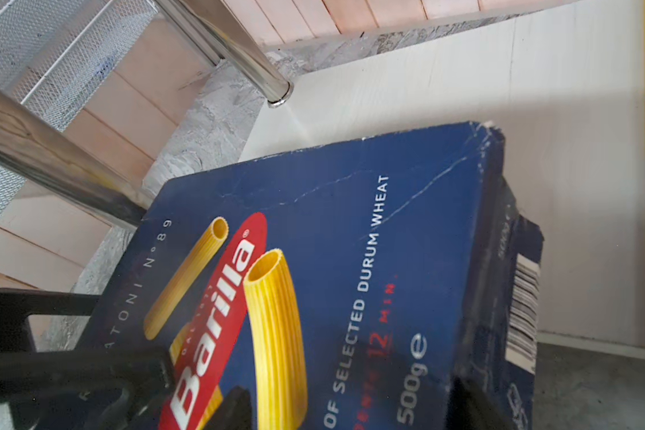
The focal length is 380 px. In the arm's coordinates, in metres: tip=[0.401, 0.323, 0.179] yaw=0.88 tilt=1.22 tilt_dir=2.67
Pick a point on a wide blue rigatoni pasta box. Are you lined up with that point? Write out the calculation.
Wide blue rigatoni pasta box: pixel (329, 277)
Going straight down, the gripper lands at: (339, 405)
Offset right in the image: about -0.003 m
Offset up in the image: about 0.033 m
Image right, in the arm's axes = (cos(yaw), sin(yaw)) = (cos(0.88), sin(0.88)) = (0.637, 0.771)
Image up, in the arm's axes = (-sin(yaw), cos(yaw)) = (-0.771, 0.637)
Move = offset right * image right + offset up * image up = -0.003 * (0.637, 0.771) + 0.033 * (-0.771, 0.637) = (-0.027, 0.019) m
New position = tip + move = (0.401, 0.323) + (-0.027, 0.019) = (0.374, 0.342) m
Distance to move = sqrt((-0.027)^2 + 0.019^2) = 0.033 m
Lined up (within 0.02 m)? 0.033 >= 0.02, so no
